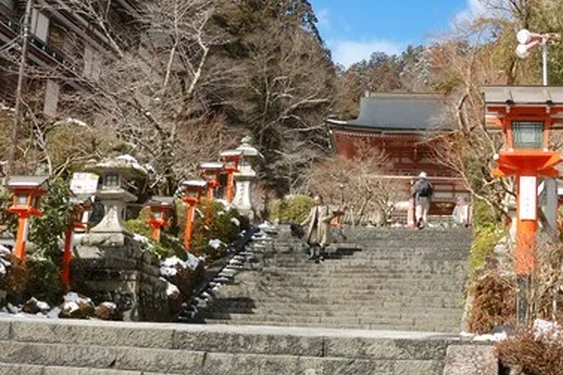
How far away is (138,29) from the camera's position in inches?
1388

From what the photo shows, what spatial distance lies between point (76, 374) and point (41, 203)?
7.84m

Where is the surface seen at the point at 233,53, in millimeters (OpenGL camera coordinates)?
(-2280, 6611, -37280)

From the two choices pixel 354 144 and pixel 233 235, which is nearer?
pixel 233 235

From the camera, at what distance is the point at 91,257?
13.3 meters

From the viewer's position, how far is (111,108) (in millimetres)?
24799

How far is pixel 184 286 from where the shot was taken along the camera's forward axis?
50.0ft

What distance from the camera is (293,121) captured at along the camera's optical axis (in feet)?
124

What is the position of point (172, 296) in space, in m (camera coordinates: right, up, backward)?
(-2.00, -2.03, -14.52)

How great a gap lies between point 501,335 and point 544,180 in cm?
739

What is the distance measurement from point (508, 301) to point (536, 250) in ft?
2.99

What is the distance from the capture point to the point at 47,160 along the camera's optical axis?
22.4 meters

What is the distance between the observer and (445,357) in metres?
5.12

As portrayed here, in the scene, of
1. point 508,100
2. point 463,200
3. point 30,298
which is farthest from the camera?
point 463,200

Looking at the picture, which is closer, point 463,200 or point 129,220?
point 129,220

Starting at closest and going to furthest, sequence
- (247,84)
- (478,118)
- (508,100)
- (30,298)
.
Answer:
1. (508,100)
2. (30,298)
3. (478,118)
4. (247,84)

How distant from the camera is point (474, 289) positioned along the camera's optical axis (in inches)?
394

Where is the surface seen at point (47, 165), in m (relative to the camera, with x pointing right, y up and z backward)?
(-6.56, 0.66, -22.31)

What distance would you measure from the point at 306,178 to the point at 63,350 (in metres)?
26.9

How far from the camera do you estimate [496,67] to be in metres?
17.7

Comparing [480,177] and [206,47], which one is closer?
[480,177]

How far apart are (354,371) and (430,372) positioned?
53 cm

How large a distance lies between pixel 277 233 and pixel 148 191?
3.58 metres
